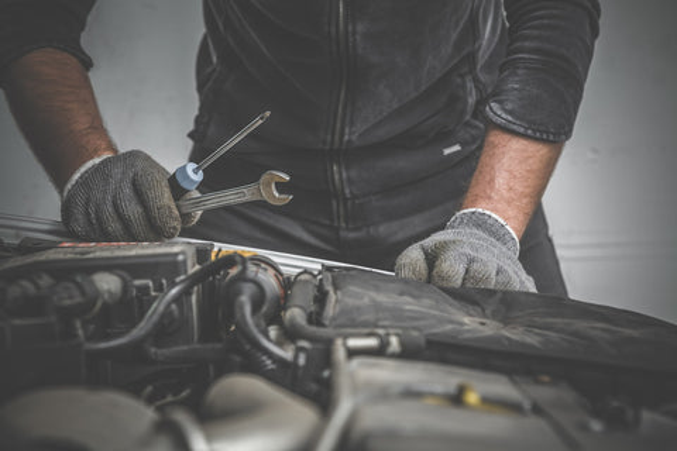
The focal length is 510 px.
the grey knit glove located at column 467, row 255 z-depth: 48 cm
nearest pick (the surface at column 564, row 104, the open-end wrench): the open-end wrench
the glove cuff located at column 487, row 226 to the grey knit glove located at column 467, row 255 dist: 11 cm
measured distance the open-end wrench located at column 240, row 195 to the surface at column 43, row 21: 38 cm
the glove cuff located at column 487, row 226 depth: 58 cm
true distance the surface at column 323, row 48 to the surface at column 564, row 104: 31 cm
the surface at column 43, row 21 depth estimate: 65 cm
